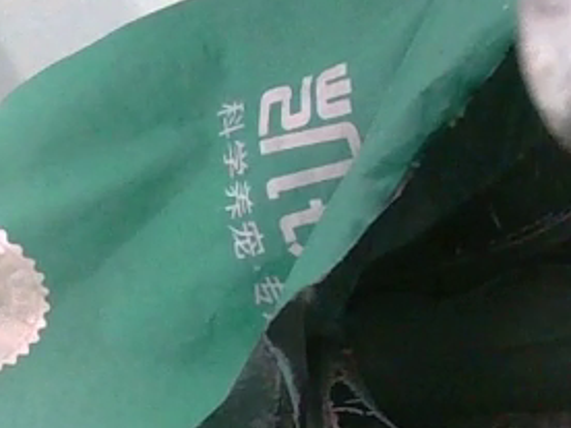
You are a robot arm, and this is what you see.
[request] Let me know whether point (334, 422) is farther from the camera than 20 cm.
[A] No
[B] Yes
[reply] A
